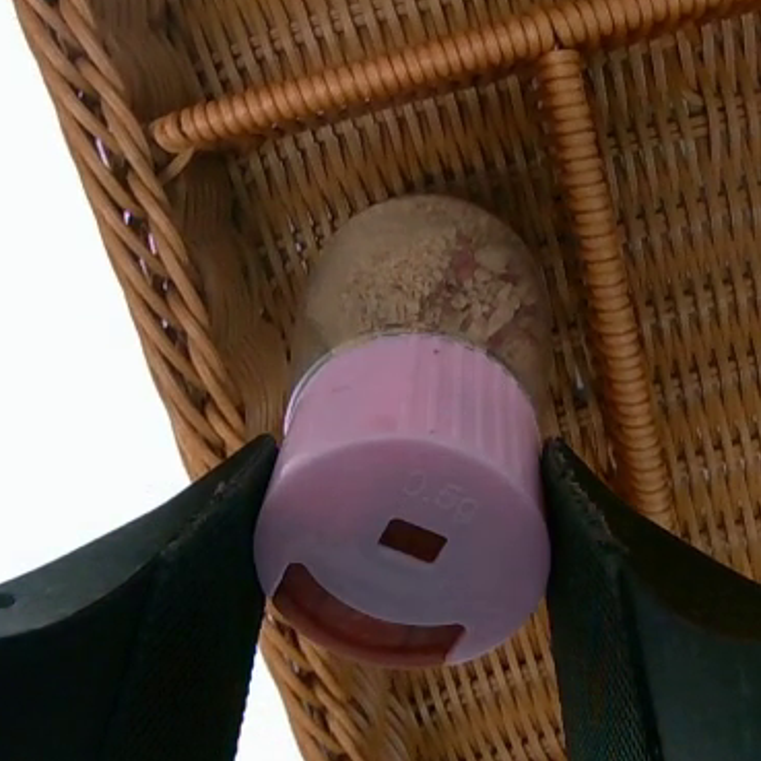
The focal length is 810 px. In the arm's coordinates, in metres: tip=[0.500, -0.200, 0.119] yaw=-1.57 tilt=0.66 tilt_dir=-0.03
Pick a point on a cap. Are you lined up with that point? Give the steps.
Cap: pixel (403, 522)
Going straight down, the gripper lands at: (406, 446)
Offset right in the image ≈ 0.001 m
Offset up in the image ≈ 0.000 m
Image right, in the arm's axes = (cos(yaw), sin(yaw)) = (cos(-1.57), sin(-1.57)) = (0.001, -1.000)
Image up, in the arm's axes = (-sin(yaw), cos(yaw)) = (1.000, 0.001)
Move = offset right × image right + offset up × image up = 0.001 × (0.001, -1.000) + 0.000 × (1.000, 0.001) = (0.000, -0.001) m
Target = tip + move = (0.500, -0.200) + (0.000, -0.001) = (0.500, -0.201) m
Length of the move = √(0.000² + (-0.001)²) = 0.001 m
Lined up (within 0.02 m)? 0.001 < 0.02, so yes
